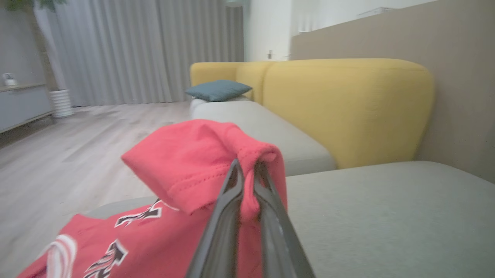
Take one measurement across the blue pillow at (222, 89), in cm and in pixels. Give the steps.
True span ~ 51.9 cm
Edge pixels: (192, 96), (246, 85)
Apparent span = sqrt((246 - 192)**2 + (96 - 85)**2) = 55 px
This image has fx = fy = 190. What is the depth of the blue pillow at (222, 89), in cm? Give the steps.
Depth = focal length * true span / apparent span = 190 * 51.9 / 55 = 179.3 cm
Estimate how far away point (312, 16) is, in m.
1.691
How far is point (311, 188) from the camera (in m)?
0.459
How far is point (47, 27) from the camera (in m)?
2.592
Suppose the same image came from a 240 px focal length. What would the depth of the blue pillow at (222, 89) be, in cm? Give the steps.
Depth = focal length * true span / apparent span = 240 * 51.9 / 55 = 226.5 cm
